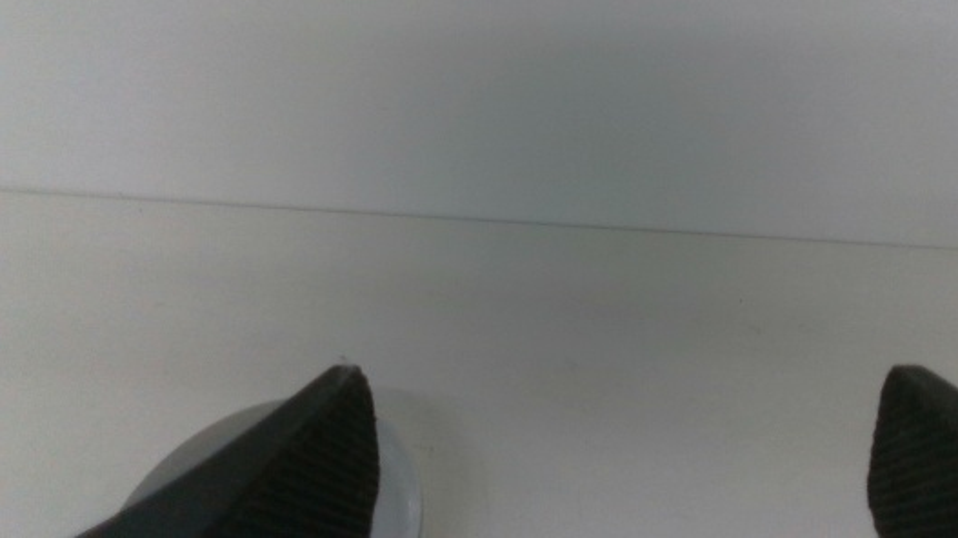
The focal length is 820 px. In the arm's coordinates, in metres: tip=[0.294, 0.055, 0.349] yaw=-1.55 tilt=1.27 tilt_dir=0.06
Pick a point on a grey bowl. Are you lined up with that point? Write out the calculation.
Grey bowl: pixel (397, 491)
Spot straight below the gripper: below the picture
Offset right in the picture ≈ -0.156 m
Offset up in the picture ≈ 0.221 m
Picture right, in the arm's axes = (cos(yaw), sin(yaw)) = (cos(-1.55), sin(-1.55)) = (0.021, -1.000)
Picture up, in the arm's axes = (-sin(yaw), cos(yaw)) = (1.000, 0.021)
Move = offset right * picture right + offset up * picture up = -0.156 * (0.021, -1.000) + 0.221 * (1.000, 0.021) = (0.218, 0.161) m
New position = tip + move = (0.294, 0.055) + (0.218, 0.161) = (0.512, 0.216) m
Length of the move = sqrt(0.218^2 + 0.161^2) = 0.271 m
Lined up (within 0.02 m)? 0.271 >= 0.02, so no
